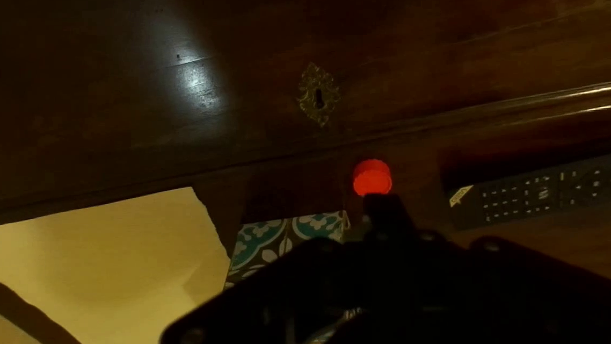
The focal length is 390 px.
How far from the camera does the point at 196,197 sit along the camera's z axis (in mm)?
383

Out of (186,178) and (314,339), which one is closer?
(314,339)

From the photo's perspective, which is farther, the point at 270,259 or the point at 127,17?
the point at 270,259

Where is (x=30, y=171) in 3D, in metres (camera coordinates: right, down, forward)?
(-0.261, 0.000, 0.380)

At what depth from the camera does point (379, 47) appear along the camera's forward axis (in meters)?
0.277

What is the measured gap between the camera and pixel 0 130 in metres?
0.353

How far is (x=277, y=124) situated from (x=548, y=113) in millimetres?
209

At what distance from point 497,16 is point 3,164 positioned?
43.9 cm

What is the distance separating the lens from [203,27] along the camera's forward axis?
278 millimetres

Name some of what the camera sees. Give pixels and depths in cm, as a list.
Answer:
- orange disc (372, 178): 32.9 cm
- black remote (553, 187): 29.8 cm

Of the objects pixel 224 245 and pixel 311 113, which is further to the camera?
pixel 224 245

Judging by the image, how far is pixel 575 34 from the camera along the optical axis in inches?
10.20

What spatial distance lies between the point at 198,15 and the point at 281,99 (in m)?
0.083

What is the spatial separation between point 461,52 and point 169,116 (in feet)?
0.756

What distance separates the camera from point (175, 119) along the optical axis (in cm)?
32.8

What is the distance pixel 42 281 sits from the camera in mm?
503

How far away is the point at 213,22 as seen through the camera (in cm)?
27.5

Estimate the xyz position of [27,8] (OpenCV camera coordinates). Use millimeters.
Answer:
(-198, -116, 284)
